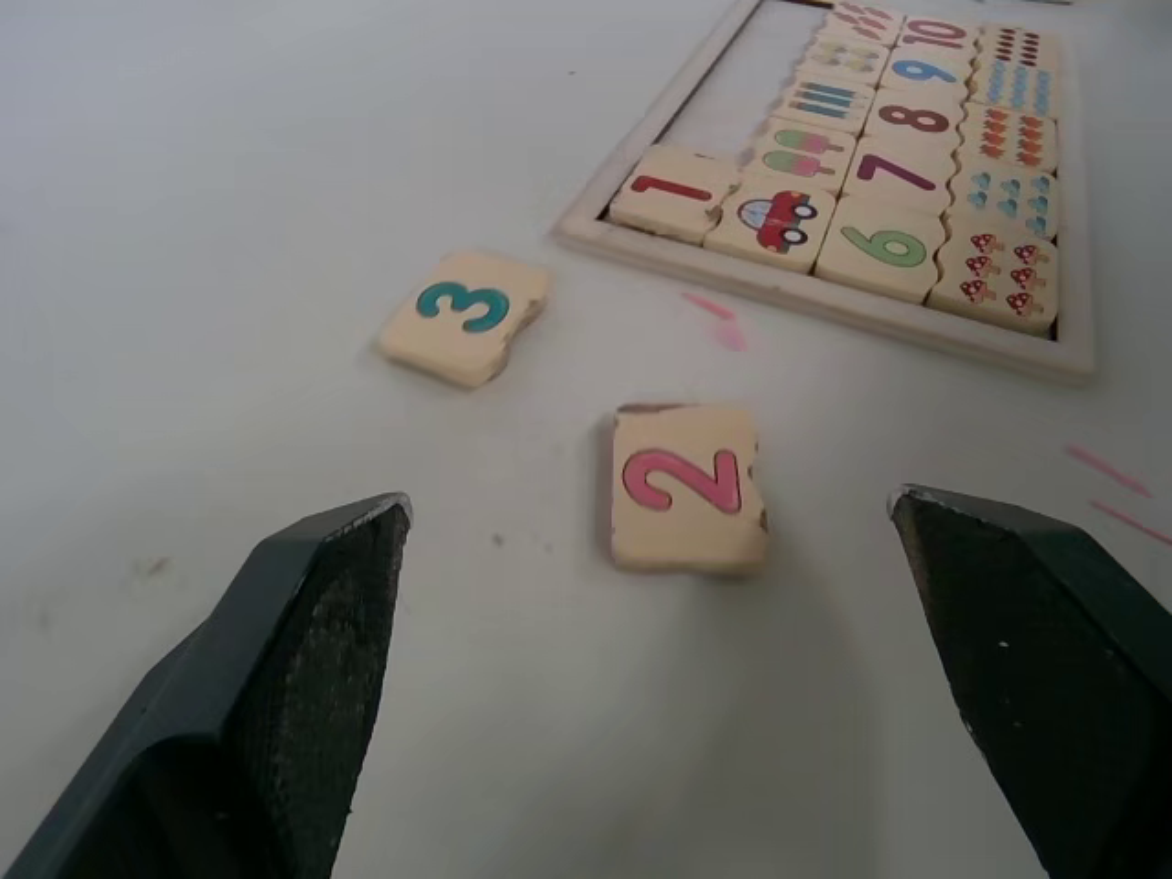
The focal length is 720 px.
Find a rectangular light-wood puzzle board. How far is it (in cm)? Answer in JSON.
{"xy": [852, 163], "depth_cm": 20.1}
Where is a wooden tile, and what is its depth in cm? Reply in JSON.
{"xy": [453, 330], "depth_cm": 15.4}
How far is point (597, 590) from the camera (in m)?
0.120
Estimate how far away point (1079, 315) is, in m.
0.167
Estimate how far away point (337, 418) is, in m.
0.142
